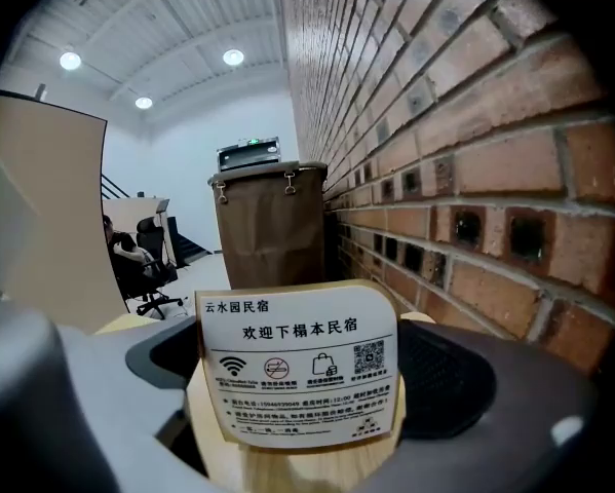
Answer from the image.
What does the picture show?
A gripper's view of a white sign with Chinese text on a light wooden surface, with a brown fabric bin, a brick wall and an office area behind it.
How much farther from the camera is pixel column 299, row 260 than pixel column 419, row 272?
26.6cm
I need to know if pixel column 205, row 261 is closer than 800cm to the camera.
yes
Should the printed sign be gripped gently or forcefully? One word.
Gently
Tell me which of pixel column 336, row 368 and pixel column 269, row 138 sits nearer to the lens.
pixel column 336, row 368
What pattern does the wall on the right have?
It has rows of reddish-brown bricks with pale mortar lines and some dark square marks.
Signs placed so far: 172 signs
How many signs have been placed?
172 signs have been placed so far.
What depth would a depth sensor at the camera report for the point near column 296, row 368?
6.8cm
